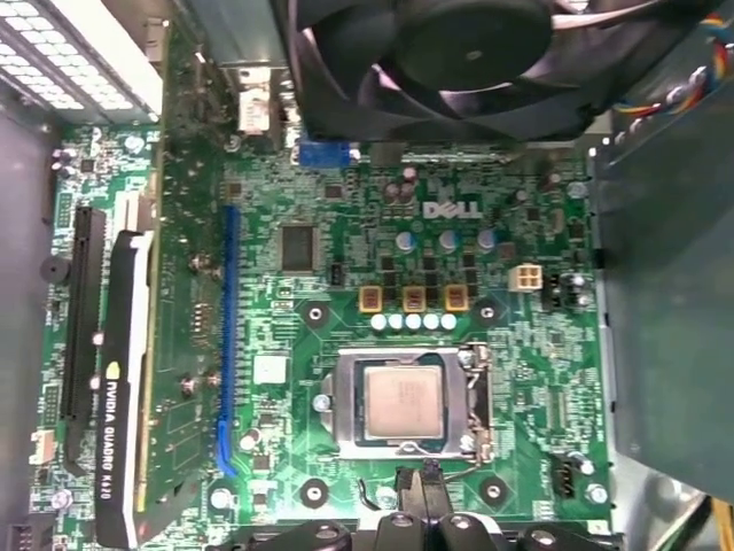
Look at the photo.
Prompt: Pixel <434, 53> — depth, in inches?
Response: 4.2

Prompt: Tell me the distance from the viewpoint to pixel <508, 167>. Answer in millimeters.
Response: 206

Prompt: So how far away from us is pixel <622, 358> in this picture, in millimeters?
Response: 198

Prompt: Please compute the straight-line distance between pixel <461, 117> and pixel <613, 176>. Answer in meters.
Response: 0.096

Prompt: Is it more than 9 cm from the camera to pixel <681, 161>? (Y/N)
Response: Y.

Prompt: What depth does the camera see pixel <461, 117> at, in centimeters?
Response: 15.0

